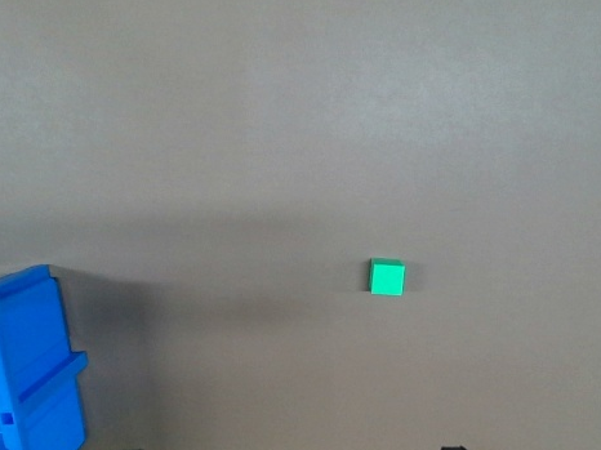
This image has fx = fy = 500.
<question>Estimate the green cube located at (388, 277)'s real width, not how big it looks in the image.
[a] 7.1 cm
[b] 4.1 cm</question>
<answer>b</answer>
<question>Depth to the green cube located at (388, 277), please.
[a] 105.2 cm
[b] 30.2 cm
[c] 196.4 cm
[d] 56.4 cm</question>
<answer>d</answer>
